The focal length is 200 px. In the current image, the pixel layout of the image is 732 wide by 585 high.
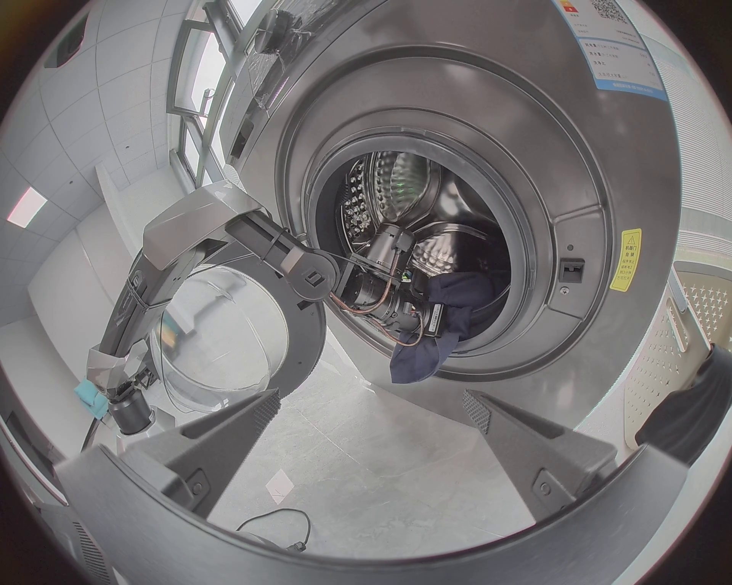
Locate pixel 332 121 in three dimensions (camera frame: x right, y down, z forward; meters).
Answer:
(-0.036, -0.182, 0.169)

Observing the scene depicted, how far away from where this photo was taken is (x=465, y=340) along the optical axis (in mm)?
255

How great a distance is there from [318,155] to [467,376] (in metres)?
0.40

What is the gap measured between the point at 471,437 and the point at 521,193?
1.767 ft

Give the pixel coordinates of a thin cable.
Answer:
(309,523)

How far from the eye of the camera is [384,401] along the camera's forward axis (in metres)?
0.59

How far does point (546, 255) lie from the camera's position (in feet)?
0.43

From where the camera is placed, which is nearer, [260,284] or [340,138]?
[340,138]

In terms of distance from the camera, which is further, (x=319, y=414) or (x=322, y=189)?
(x=319, y=414)

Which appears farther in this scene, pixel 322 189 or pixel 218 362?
pixel 218 362

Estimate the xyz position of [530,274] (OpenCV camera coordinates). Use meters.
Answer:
(0.149, -0.016, 0.147)

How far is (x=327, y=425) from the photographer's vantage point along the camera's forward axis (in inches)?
22.69

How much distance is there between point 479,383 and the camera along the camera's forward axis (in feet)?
0.91

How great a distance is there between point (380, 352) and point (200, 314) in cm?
38.3

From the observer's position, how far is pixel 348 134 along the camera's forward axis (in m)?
0.17

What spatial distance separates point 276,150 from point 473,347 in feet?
1.29

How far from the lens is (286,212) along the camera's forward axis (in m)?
0.33

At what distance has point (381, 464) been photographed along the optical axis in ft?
1.37
